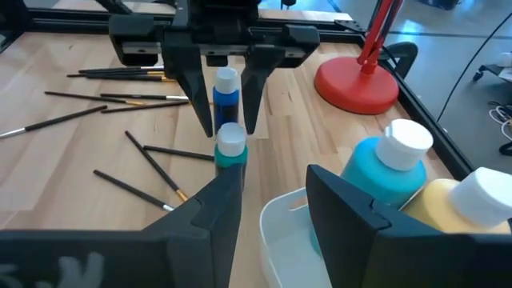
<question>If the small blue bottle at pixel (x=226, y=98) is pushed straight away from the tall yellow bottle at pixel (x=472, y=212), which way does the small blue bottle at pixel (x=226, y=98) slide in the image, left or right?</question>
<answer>left</answer>
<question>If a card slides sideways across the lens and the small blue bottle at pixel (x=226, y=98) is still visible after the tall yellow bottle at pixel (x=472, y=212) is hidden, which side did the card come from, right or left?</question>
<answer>right</answer>
